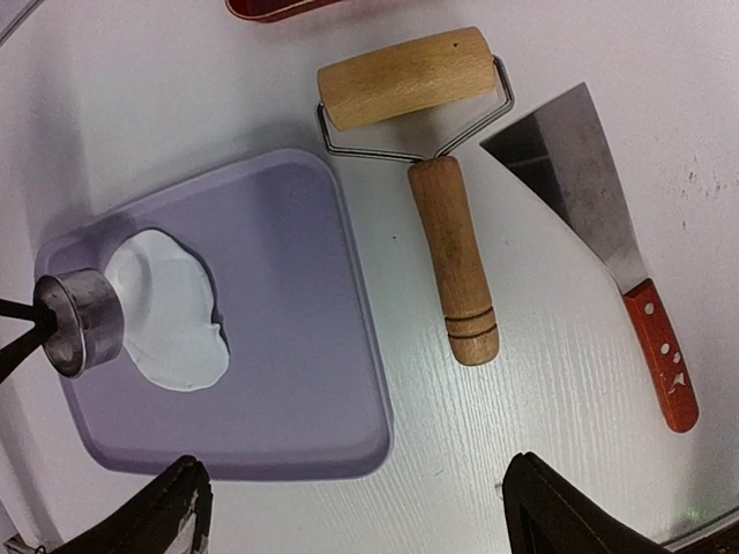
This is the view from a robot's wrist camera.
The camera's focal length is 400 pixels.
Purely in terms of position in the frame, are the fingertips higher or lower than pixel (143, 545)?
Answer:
higher
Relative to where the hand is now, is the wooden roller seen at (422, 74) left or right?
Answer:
right
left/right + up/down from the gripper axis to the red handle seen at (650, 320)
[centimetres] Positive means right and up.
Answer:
[17.5, -2.4]
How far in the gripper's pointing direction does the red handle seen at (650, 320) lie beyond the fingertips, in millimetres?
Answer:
105
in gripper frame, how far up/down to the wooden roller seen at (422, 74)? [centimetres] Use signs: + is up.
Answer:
9.9
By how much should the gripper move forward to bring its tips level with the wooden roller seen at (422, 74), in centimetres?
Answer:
15.2
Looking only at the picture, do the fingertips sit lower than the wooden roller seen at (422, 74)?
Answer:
yes
